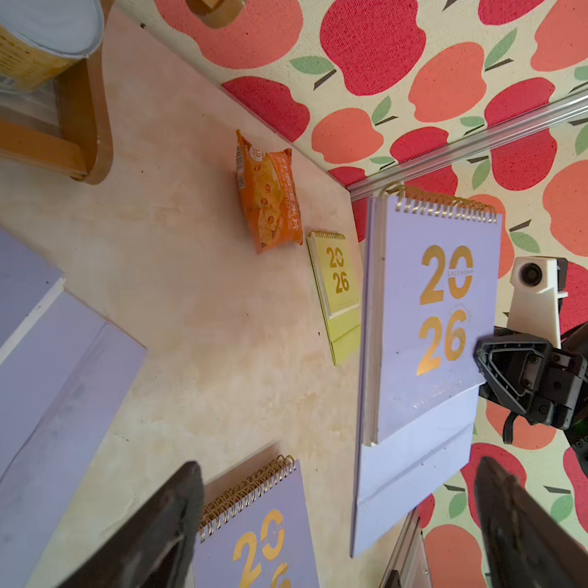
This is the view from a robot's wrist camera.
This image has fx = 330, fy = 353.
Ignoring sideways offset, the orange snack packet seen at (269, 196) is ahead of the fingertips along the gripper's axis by 343 millimetres.
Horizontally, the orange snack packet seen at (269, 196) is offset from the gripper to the left.
